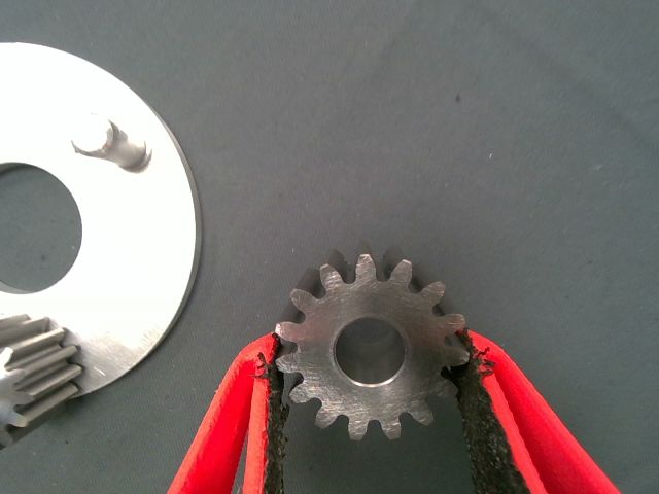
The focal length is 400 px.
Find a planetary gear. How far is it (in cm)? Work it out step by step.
Location: (378, 297)
Endpoints: (369, 254), (374, 420)
Size in pixels = √((374 − 369)² + (420 − 254)²) = 166 px
True size ≈ 3.6 cm
Distance = focal length × true size / size in pixels = 400 × 3.6 / 166 = 8.7 cm
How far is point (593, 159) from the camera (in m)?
0.15
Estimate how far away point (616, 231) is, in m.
0.16
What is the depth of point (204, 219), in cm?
15.7
